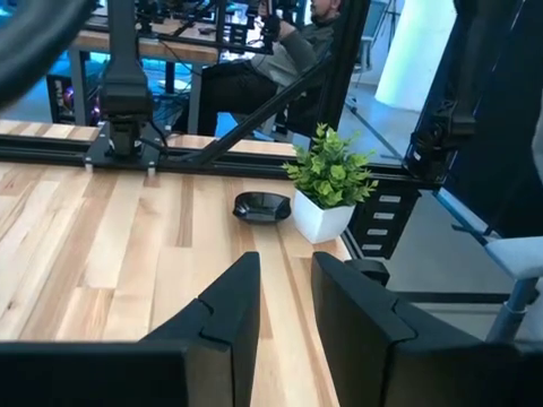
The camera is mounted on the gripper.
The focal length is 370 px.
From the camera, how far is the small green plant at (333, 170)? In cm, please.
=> 48.5 centimeters
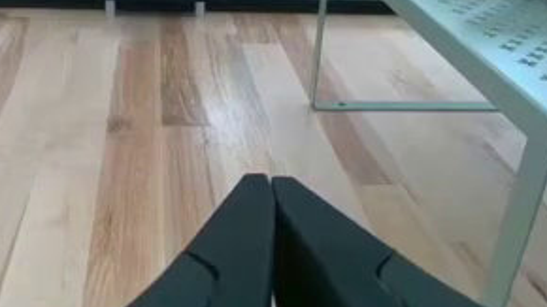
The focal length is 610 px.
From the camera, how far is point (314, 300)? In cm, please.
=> 7.7 centimeters
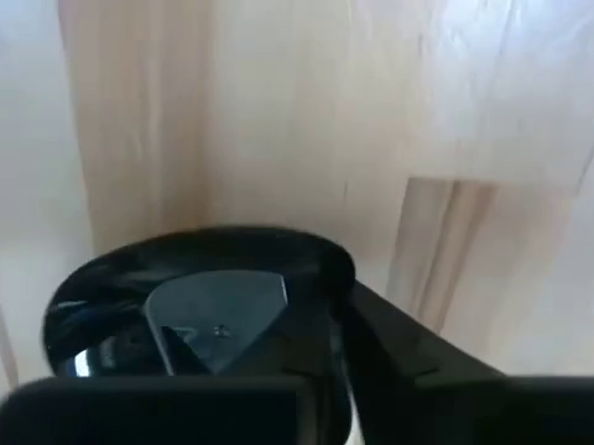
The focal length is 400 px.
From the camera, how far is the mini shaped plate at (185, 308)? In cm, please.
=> 11.0 centimeters
